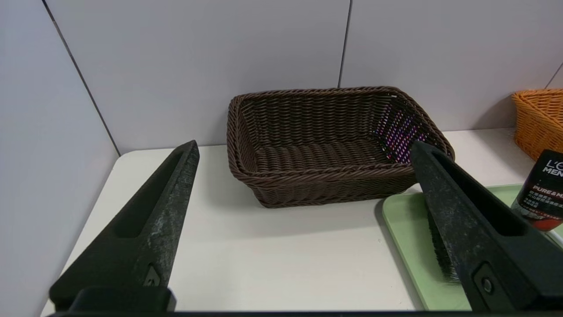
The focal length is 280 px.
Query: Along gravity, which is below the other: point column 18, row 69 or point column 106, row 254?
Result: Point column 18, row 69
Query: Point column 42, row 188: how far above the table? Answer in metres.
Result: 0.086 m
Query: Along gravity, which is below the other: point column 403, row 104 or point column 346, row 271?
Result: Point column 346, row 271
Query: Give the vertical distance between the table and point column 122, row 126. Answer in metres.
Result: 0.056 m
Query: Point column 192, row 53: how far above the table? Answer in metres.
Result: 0.176 m
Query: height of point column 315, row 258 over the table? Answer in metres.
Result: 0.000 m
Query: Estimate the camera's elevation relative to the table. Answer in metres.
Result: 0.337 m
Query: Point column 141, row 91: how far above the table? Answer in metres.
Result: 0.120 m
